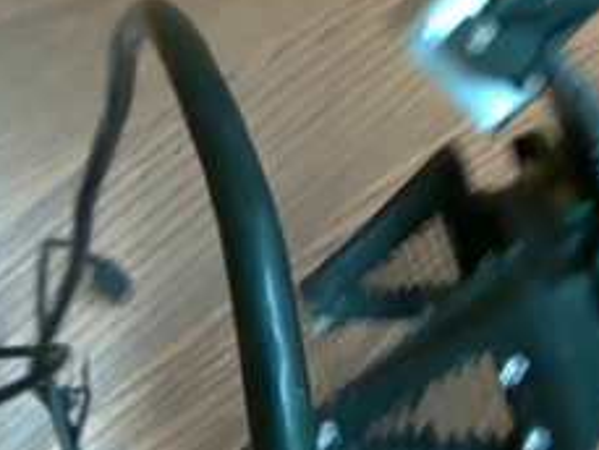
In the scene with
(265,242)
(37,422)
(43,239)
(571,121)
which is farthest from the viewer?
(43,239)

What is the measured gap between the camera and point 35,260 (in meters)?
0.474

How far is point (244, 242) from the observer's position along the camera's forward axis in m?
0.088

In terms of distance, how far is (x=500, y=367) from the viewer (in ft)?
0.680

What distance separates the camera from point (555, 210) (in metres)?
0.225

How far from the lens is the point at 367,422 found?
0.728ft

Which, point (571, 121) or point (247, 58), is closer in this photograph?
point (571, 121)

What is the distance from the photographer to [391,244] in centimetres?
30.1

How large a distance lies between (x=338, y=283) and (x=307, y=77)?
0.320m

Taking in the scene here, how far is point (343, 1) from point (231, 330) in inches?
10.87

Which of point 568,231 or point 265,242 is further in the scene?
point 568,231

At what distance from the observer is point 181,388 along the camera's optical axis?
1.603ft

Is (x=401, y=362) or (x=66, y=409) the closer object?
(x=401, y=362)

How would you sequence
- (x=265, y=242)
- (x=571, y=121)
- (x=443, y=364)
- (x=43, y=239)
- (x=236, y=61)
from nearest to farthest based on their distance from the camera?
(x=265, y=242) → (x=443, y=364) → (x=571, y=121) → (x=43, y=239) → (x=236, y=61)

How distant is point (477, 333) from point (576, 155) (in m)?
0.065

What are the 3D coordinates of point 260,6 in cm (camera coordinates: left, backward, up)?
(2.8, -60.2, 15.6)

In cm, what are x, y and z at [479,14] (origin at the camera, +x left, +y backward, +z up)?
(-4.6, -21.4, 5.4)

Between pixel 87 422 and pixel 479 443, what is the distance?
0.289 m

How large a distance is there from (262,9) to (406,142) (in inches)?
5.58

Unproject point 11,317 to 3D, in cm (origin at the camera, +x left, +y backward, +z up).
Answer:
(15.4, -45.9, -4.9)

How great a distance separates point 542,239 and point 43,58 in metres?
0.387

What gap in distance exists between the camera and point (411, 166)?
0.616 meters

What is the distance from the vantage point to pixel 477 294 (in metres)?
0.207
